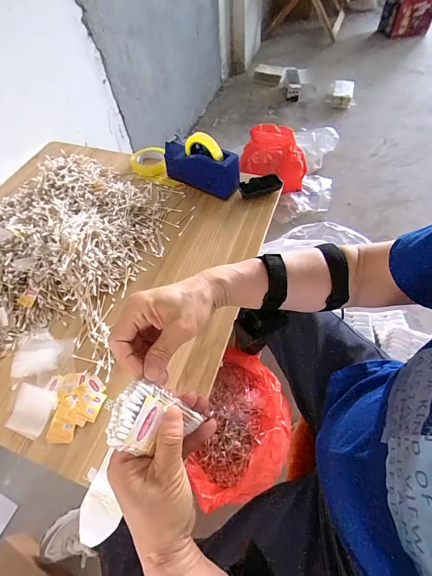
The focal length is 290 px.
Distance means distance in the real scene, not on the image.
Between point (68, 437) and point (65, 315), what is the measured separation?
24.7 cm

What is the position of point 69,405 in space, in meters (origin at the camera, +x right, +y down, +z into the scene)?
(-0.265, 0.213, 0.526)

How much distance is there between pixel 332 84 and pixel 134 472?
2.129 m

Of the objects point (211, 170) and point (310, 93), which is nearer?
point (211, 170)

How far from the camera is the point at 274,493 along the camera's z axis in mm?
482

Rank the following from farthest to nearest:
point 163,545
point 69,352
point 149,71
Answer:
point 149,71, point 69,352, point 163,545

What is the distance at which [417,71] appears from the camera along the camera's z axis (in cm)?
180.7

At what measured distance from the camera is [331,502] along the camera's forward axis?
38.5 centimetres

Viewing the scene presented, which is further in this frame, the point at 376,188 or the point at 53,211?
the point at 376,188

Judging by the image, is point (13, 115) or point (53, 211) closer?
point (53, 211)

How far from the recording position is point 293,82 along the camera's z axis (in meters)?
1.673

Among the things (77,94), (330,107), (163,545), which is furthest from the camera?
(330,107)

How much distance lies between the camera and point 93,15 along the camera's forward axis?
1.006 metres

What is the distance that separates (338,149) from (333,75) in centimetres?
45.4

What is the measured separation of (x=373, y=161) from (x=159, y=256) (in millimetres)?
1393

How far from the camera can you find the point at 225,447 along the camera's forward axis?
83.1cm

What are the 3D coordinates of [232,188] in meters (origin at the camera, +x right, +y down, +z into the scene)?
(0.046, -0.268, 0.785)

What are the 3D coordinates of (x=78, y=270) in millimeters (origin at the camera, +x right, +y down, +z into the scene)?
(-296, -37, 624)

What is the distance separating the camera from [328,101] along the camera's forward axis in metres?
1.654

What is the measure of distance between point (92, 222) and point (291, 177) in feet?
3.499

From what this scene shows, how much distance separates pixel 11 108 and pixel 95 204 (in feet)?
1.689

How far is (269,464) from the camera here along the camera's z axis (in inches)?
31.73

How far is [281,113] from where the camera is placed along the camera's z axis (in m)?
1.868
